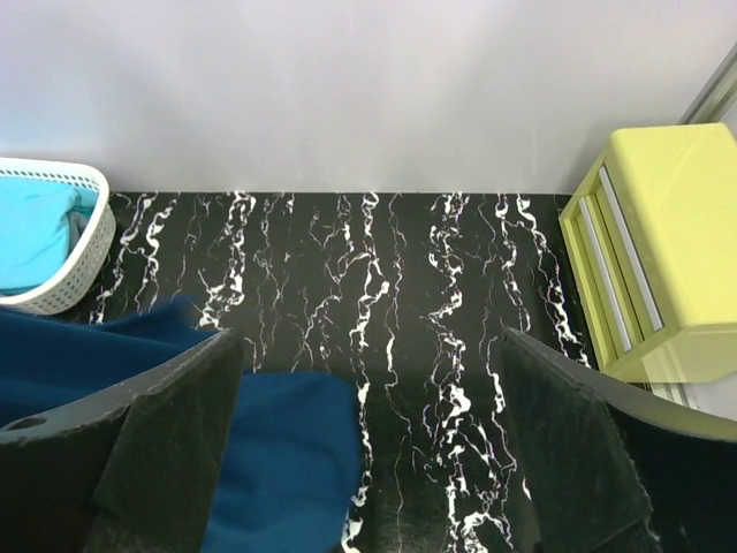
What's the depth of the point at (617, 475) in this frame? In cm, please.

7.7

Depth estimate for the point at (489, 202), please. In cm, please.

75.4

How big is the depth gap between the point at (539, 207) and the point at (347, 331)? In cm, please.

11.3

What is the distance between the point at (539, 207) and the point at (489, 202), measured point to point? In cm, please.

8.2

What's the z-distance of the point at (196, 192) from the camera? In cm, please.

76.2

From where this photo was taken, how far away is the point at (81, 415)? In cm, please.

8.0

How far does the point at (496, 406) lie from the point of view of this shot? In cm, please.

58.2

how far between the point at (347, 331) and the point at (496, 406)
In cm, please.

22.3

